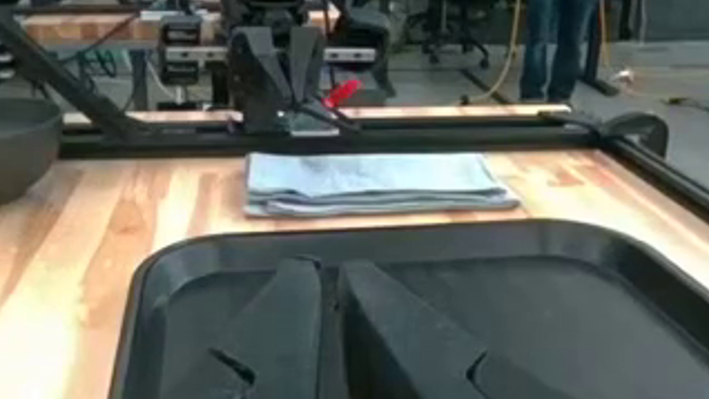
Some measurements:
[request] Estimate depth: the surface at (x=438, y=143). [metres] Tell me briefly.
[reply] 0.796 m or so.
[request] How far from the tray seen at (x=545, y=322) is the surface at (x=438, y=143)? [metres] Tell me briefly.
[reply] Straight line: 0.352 m.
[request] At what distance from the camera does the surface at (x=654, y=232) appear? [metres] Tell me briefly.
[reply] The camera is 0.603 m from the surface at (x=654, y=232).
[request] How far into the scene is the tray seen at (x=545, y=322), counting from the camera? [metres] Tell me briefly.
[reply] Estimated at 0.472 m.
[request] From where this photo was taken, how far away is the surface at (x=302, y=203)? [metres] Tell me briefly.
[reply] The depth is 0.626 m.
[request] Give me the direct distance from the surface at (x=707, y=359) to the surface at (x=567, y=134). [metres] Tell me briefly.
[reply] Looks like 0.407 m.
[request] What's the distance from my viewpoint to the surface at (x=567, y=134)? [metres] Tell me briefly.
[reply] It's roughly 0.811 m from the lens.
